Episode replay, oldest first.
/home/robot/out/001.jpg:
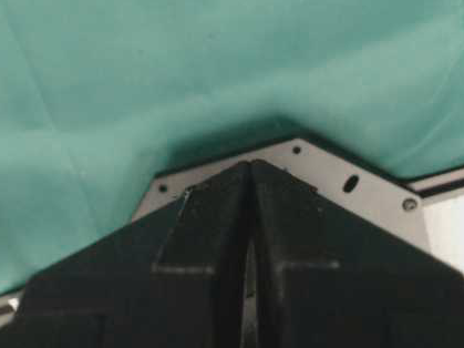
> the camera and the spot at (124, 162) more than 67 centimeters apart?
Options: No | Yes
No
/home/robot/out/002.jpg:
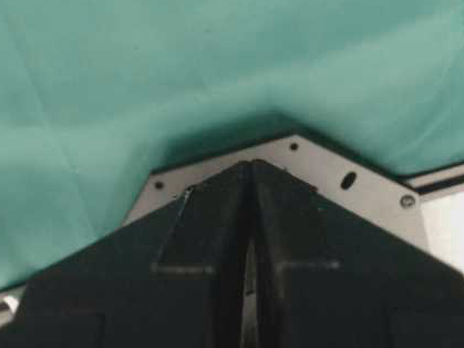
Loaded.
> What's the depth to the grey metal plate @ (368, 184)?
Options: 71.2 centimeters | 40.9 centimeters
40.9 centimeters
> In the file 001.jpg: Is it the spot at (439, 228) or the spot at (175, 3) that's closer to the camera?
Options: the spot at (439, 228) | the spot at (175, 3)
the spot at (175, 3)
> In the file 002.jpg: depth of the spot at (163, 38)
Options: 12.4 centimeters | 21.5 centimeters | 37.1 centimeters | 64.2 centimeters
37.1 centimeters
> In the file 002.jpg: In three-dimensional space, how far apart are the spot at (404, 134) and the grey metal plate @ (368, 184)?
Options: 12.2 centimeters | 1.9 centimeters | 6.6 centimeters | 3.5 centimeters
3.5 centimeters
